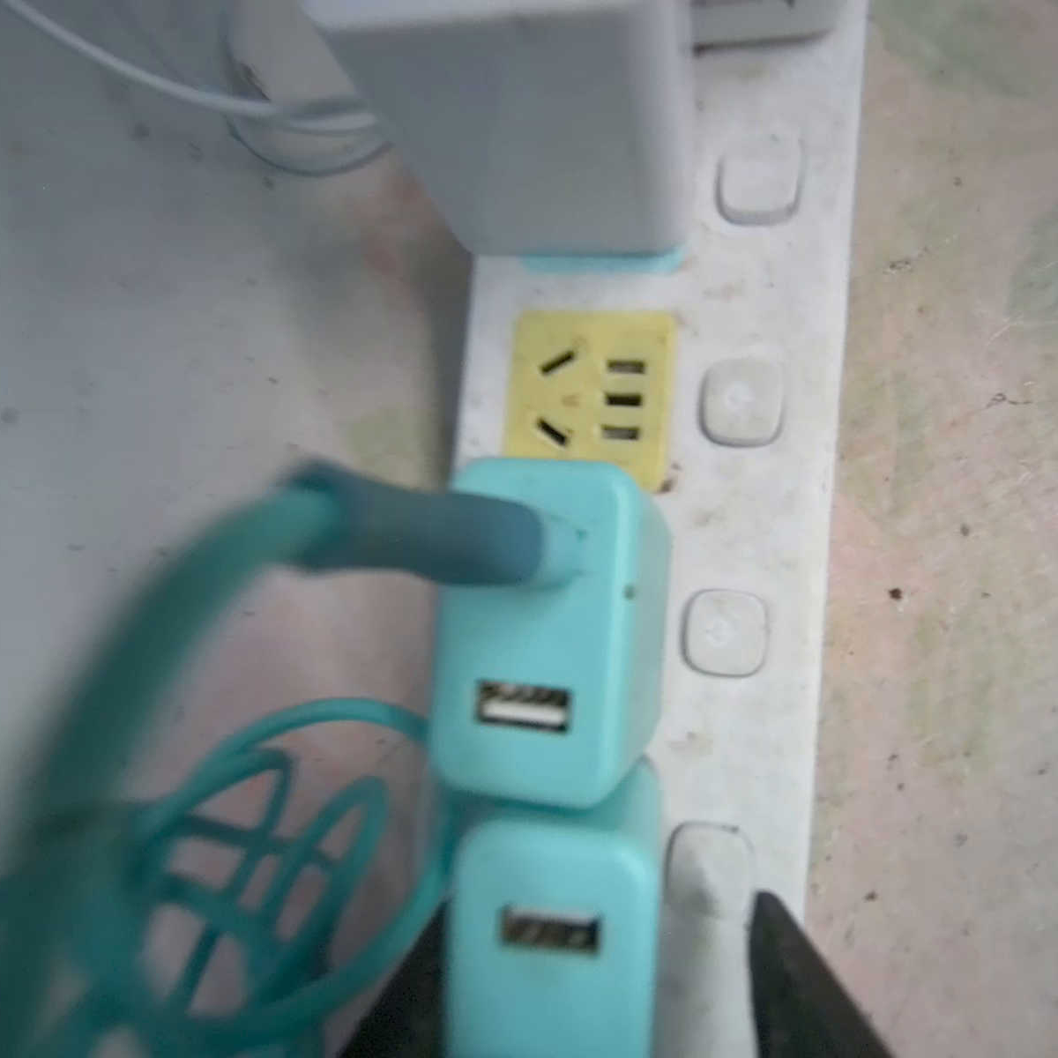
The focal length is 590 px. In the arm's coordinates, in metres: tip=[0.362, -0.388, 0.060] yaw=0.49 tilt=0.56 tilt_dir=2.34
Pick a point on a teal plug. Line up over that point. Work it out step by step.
Teal plug: at (549, 979)
Spot straight below the gripper: (610, 903)
Error right in the image ≈ -0.003 m
Error up in the image ≈ 0.004 m
Image right, in the arm's axes = (cos(yaw), sin(yaw)) = (cos(0.49), sin(0.49)) = (0.882, 0.471)
Image up, in the arm's axes = (-sin(yaw), cos(yaw)) = (-0.471, 0.882)
Move = error right * image right + error up * image up = -0.003 * (0.882, 0.471) + 0.004 * (-0.471, 0.882) = (-0.005, 0.002) m
New position = tip + move = (0.362, -0.388) + (-0.005, 0.002) = (0.357, -0.386) m
Length of the move = sqrt((-0.005)^2 + 0.002^2) = 0.005 m
Lined up before the move (within 0.02 m)? 0.005 < 0.02, so yes
